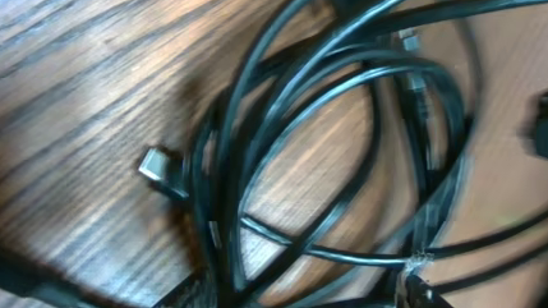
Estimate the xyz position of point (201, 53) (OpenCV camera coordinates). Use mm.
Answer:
(-22, -30, 127)

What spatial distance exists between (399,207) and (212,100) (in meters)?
0.11

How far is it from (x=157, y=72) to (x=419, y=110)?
0.352ft

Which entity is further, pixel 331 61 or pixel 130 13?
pixel 331 61

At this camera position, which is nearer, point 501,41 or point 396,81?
point 396,81

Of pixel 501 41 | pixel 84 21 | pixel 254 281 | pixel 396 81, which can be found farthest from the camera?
pixel 501 41

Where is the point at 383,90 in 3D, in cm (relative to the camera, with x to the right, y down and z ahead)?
(4.7, -2.8, 17.5)

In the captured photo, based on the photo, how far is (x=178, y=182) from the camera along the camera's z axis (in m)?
0.13

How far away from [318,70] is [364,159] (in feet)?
0.19

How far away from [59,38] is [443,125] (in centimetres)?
16.3

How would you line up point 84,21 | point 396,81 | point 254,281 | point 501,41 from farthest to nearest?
point 501,41 > point 396,81 > point 254,281 > point 84,21

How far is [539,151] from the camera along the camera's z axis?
12.8cm

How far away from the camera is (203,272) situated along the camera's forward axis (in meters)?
0.09

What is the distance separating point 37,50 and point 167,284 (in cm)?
7.5

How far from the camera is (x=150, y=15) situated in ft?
0.38

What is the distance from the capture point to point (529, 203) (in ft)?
0.93

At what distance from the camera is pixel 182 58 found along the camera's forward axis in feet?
0.41

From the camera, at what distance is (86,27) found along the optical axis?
0.11m

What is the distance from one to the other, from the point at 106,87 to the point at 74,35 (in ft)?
0.05

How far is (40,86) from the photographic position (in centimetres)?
10.5

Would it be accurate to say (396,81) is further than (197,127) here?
Yes

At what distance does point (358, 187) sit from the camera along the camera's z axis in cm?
17.3

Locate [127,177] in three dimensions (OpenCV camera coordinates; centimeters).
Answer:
(-4.1, 0.6, 12.0)
